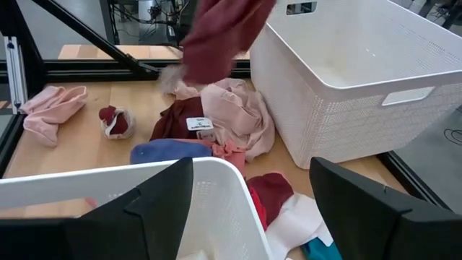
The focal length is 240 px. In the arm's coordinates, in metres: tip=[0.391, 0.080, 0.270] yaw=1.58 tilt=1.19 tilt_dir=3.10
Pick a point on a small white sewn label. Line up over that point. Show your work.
Small white sewn label: pixel (198, 124)
Where the gripper would land: below the image
Gap right in the image ~ -0.047 m
Gap up in the image ~ 0.274 m
Image right, in the arm's axes = (cos(yaw), sin(yaw)) = (cos(1.58), sin(1.58)) = (-0.009, 1.000)
Image up, in the arm's axes = (-sin(yaw), cos(yaw)) = (-1.000, -0.009)
Move = gap right * image right + gap up * image up = -0.047 * (-0.009, 1.000) + 0.274 * (-1.000, -0.009) = (-0.274, -0.049) m
Goal = tip + move = (0.391, 0.080) + (-0.274, -0.049) = (0.117, 0.031) m
Distance to move = sqrt((-0.274)**2 + (-0.049)**2) = 0.278 m
Lined up to begin with (within 0.02 m)? 0.278 >= 0.02, so no
